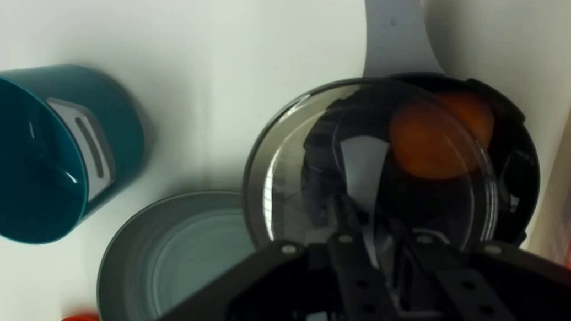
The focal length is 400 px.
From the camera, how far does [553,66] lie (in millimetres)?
245

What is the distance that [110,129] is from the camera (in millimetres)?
265

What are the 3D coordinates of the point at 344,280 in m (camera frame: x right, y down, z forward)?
(0.015, 0.030, 0.099)

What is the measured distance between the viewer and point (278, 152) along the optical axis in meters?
0.20

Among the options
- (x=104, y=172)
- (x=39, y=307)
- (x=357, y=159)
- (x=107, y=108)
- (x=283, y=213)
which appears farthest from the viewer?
(x=39, y=307)

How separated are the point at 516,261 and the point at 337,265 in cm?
5.1

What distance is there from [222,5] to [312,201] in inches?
6.19

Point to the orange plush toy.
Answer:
[471,114]

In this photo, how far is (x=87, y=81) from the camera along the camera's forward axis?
0.922 feet

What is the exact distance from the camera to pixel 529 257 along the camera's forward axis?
0.12 meters

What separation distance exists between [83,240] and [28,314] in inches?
5.19

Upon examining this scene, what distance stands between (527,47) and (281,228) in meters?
0.18

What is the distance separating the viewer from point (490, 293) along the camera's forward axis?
93 mm

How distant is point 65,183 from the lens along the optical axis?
342mm

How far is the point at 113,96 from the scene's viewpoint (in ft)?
0.96

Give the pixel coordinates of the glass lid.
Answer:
(289,153)

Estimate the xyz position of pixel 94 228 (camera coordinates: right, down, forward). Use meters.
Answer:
(-0.173, 0.061, 0.364)

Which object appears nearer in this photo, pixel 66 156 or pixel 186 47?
pixel 186 47

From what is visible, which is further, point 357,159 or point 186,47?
point 186,47
